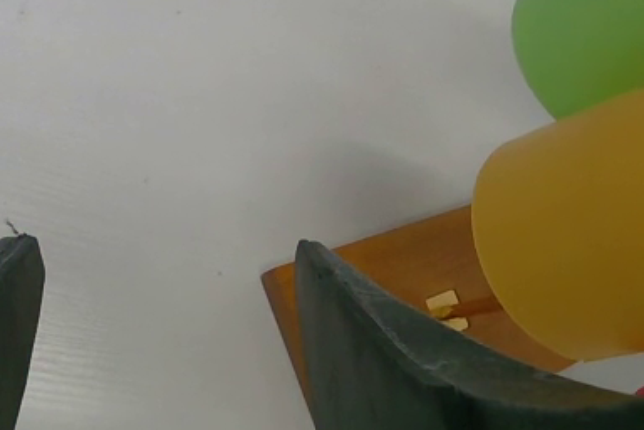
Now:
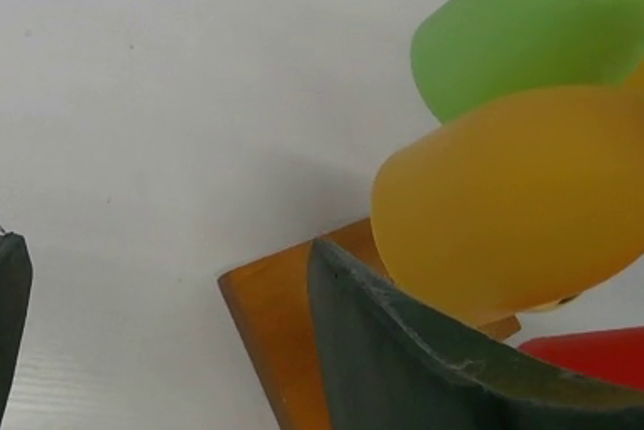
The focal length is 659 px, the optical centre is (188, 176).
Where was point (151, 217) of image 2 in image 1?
[192, 202]
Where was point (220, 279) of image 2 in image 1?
[264, 276]
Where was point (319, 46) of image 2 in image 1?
[384, 24]
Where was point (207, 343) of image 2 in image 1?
[246, 346]
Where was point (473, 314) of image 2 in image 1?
[595, 349]
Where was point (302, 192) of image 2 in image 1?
[359, 184]
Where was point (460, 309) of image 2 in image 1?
[577, 341]
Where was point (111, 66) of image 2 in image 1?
[156, 32]
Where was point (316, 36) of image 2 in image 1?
[381, 13]
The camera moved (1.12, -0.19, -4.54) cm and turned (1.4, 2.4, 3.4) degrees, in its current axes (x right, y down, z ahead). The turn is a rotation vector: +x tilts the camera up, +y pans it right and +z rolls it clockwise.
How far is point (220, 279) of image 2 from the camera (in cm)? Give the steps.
In image 1: (264, 276)
Lens distortion: small
Without the rotation = (264, 276) rotated by (-1.4, -2.4, -3.4) degrees = (243, 288)
Parallax in x = 243 - 220 = 23 px
Pixels from centre = 243 - 188 = 55 px
Depth = (focal length * move right - pixels from centre * move ahead) / parallax = (659 * 1.12 - 55 * (-4.54)) / 23 = (738.08 - (-249.7)) / 23 = 987.78 / 23 = 42.9 cm
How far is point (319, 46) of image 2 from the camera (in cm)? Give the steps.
In image 1: (384, 24)
Lens distortion: small
Without the rotation = (384, 24) rotated by (-1.4, -2.4, -3.4) degrees = (345, 32)
Parallax in x = 345 - 319 = 26 px
Pixels from centre = 345 - 188 = 157 px
Depth = (focal length * move right - pixels from centre * move ahead) / parallax = (659 * 1.12 - 157 * (-4.54)) / 26 = (738.08 - (-712.78)) / 26 = 1450.86 / 26 = 55.8 cm
